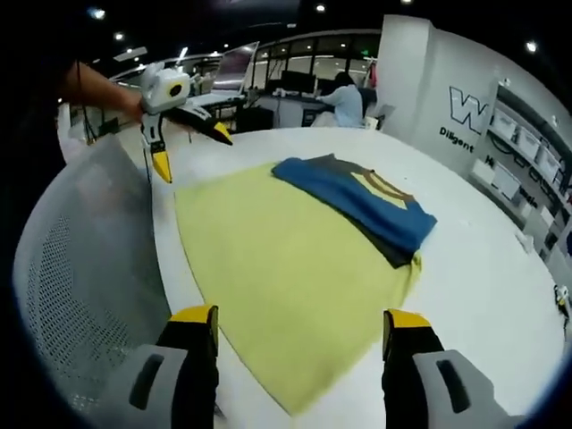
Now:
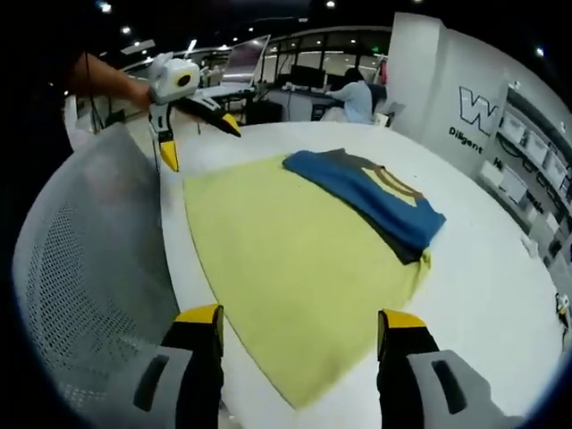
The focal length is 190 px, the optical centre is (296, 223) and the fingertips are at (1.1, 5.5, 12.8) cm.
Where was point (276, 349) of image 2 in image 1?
[269, 356]
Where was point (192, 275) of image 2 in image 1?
[184, 284]
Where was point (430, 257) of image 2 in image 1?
[421, 260]
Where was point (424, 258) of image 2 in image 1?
[415, 261]
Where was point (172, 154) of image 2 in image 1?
[165, 164]
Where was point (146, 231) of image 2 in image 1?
[139, 242]
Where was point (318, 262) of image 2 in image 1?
[308, 268]
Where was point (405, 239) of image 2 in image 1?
[395, 242]
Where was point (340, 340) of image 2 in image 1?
[337, 342]
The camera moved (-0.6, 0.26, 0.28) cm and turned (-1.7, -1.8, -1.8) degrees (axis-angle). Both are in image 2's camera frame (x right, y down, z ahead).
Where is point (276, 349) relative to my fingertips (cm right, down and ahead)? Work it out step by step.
Match in image 1: (269, 356)
Lens distortion: too large to triangulate
Estimated depth: about 13.8 cm
Right of the camera: about -1.8 cm
Down from the camera: about 11.0 cm
Offset = (right, down, depth) - fingertips = (-1.8, 11.0, 13.8) - (1.1, 5.5, 12.8) = (-2.9, 5.5, 1.0) cm
Is that point where the fingertips would close? no
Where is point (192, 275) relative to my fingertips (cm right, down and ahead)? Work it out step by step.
Match in image 1: (184, 284)
Lens distortion: too large to triangulate
Estimated depth: about 17.8 cm
Right of the camera: about -11.3 cm
Down from the camera: about 5.7 cm
Offset = (right, down, depth) - fingertips = (-11.3, 5.7, 17.8) - (1.1, 5.5, 12.8) = (-12.4, 0.2, 5.0) cm
Is that point where the fingertips would close? no
